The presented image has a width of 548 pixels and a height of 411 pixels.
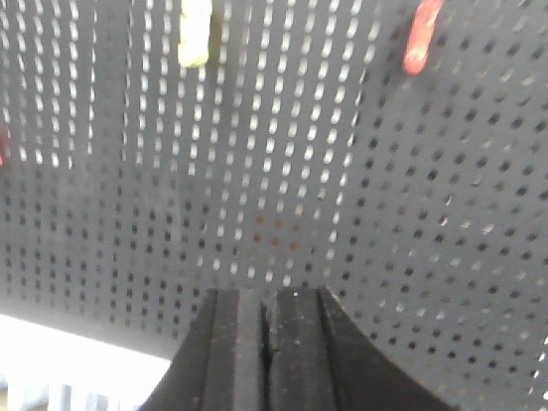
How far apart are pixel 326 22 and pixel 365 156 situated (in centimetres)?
10.4

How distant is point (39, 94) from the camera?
41.6 centimetres

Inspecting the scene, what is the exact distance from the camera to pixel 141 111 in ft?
1.320

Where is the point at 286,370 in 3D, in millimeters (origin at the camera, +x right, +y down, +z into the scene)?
(2, 27, 82)

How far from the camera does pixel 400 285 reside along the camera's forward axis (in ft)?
1.315

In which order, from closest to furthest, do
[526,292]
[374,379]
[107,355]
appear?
[374,379] < [526,292] < [107,355]

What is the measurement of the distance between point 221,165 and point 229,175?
0.42 inches

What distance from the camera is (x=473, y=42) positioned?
34.0 centimetres

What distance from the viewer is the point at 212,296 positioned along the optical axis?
0.109 meters

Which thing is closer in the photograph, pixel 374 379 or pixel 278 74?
pixel 374 379

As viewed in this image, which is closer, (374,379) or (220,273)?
(374,379)

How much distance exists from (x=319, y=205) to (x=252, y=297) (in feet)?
0.958

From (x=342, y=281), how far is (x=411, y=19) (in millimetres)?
208

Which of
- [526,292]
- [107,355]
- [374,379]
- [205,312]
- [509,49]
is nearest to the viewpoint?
[374,379]

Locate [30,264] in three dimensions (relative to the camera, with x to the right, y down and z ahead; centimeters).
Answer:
(-23.1, 5.6, 46.7)

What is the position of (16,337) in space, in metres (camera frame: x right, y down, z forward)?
(-0.250, 0.128, 0.481)

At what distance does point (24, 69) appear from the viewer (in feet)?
1.354

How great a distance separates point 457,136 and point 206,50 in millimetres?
195

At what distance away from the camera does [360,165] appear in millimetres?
381

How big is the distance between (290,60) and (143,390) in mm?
314

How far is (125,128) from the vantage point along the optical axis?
0.409m

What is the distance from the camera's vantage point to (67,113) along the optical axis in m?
0.416

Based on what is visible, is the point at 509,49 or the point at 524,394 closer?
the point at 509,49
